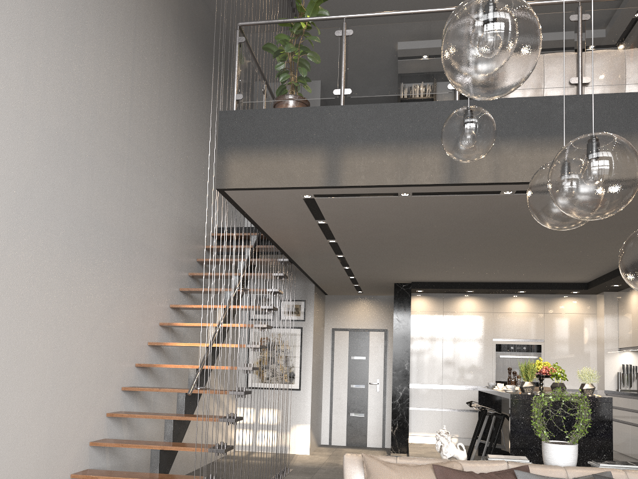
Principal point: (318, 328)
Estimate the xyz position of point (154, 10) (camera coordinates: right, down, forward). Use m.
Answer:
(-1.69, -3.25, 5.58)

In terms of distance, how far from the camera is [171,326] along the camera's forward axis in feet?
19.5

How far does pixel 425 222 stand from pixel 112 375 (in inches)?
123

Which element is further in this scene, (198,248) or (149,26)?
(198,248)

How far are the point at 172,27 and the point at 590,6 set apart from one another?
5.14 metres

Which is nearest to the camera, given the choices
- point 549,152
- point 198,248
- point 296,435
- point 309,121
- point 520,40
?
point 520,40

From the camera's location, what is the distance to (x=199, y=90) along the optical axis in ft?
22.4

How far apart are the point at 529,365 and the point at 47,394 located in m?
4.20

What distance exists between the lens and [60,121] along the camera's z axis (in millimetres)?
4111

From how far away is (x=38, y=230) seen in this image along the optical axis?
12.8ft

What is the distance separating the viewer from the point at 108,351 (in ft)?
15.9

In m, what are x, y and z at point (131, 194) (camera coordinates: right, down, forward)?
(-1.78, -1.28, 5.20)

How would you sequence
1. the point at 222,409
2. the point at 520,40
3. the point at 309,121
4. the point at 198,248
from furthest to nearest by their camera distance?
the point at 222,409 > the point at 198,248 > the point at 309,121 > the point at 520,40

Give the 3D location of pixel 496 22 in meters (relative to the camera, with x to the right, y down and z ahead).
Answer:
(0.40, -0.69, 1.23)

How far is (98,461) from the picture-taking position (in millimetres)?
4716

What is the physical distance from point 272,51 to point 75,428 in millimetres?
3331

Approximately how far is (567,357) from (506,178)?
5147 millimetres

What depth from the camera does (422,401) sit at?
834 centimetres

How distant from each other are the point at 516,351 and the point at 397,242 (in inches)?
140

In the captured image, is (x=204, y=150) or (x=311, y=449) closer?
(x=204, y=150)

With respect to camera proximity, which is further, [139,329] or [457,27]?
[139,329]

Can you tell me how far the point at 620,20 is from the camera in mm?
3784

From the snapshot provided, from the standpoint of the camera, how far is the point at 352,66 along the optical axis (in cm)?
405
